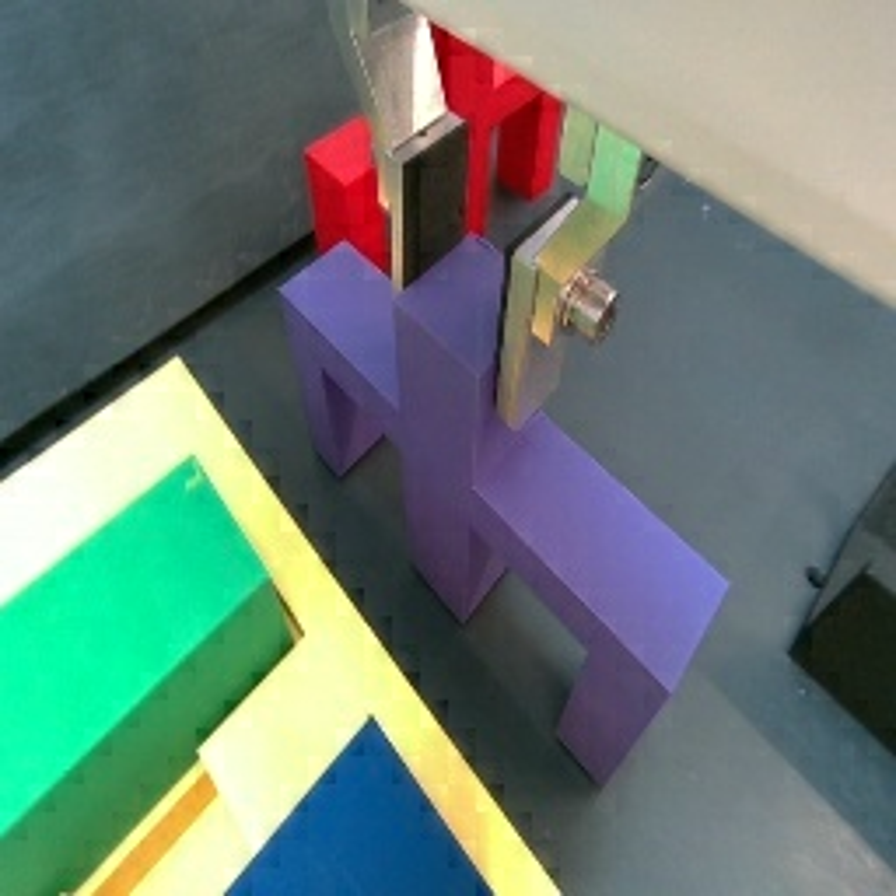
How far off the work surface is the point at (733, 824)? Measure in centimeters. approximately 0.0 cm
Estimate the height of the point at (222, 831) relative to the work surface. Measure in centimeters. approximately 2.7 cm
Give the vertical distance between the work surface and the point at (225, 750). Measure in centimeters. approximately 5.6 cm
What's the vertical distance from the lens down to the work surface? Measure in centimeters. approximately 19.6 cm
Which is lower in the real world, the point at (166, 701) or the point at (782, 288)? the point at (782, 288)
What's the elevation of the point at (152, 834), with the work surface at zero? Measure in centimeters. approximately 4.0 cm
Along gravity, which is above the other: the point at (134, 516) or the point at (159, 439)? the point at (134, 516)
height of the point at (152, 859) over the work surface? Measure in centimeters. approximately 3.1 cm
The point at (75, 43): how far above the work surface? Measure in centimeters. approximately 8.7 cm
